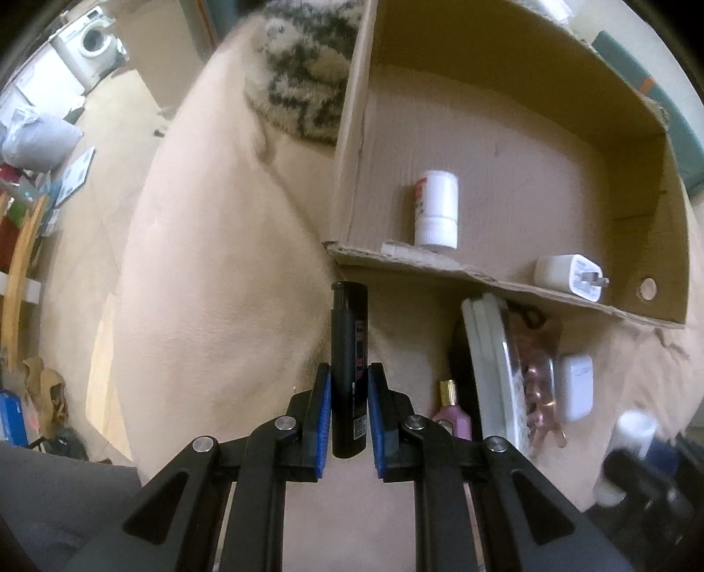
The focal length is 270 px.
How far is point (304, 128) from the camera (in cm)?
17.0
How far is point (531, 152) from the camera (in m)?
0.167
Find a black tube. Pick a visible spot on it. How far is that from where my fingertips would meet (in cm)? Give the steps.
Where the fingertips would meet: pixel (349, 370), depth ≈ 13.1 cm
Black tube: pixel (349, 352), depth ≈ 10.8 cm
Ahead = object depth − fingertip depth = 10.8 − 13.1 = -2.3 cm
Right of the fingertips ≈ 0.0 cm
Down from the fingertips ≈ -1.3 cm
Total distance = √(ahead² + right² + down²) = √((-2.3)² + 0.0² + (-1.3)²) = 2.6 cm
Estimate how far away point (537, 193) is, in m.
0.169
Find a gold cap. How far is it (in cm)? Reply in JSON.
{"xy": [448, 391], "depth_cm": 14.3}
